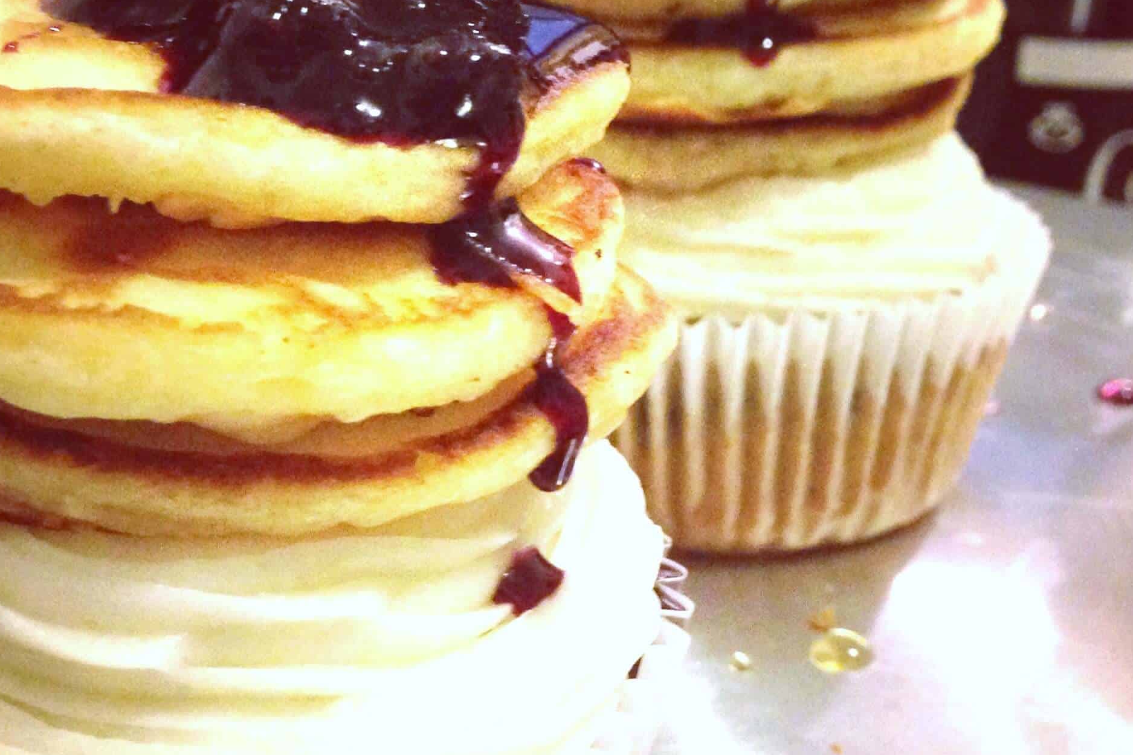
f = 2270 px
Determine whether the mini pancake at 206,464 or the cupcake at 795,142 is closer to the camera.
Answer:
the mini pancake
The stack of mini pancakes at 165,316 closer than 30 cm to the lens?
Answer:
yes
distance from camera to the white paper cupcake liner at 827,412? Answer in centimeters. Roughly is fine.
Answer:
about 28 cm
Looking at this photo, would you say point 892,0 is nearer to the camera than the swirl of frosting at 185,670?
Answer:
no
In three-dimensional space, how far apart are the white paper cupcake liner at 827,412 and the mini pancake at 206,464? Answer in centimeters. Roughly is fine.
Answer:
about 13 cm
